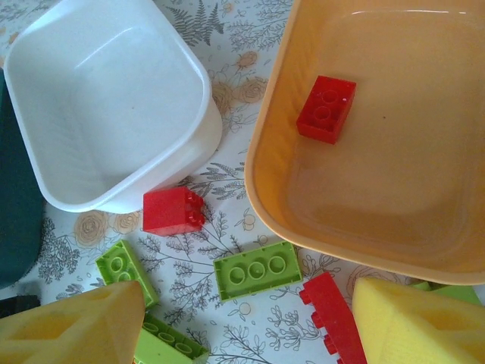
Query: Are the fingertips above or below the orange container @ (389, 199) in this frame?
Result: In the frame, the fingertips are below the orange container @ (389, 199).
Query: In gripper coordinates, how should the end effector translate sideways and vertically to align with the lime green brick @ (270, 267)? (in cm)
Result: To line the gripper up with the lime green brick @ (270, 267) in its own frame, it should move 1.8 cm to the right and 7.8 cm down.
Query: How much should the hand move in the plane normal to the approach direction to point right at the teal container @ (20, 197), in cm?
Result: The sideways and vertical offset from the gripper's axis to the teal container @ (20, 197) is 21.3 cm to the left and 6.0 cm down.
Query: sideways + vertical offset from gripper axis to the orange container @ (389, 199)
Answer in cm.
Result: You'd move 10.8 cm to the right and 3.3 cm down.
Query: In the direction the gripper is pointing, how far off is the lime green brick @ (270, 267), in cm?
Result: 10.2 cm more.
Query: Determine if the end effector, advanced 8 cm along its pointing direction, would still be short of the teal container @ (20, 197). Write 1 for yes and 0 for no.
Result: 1
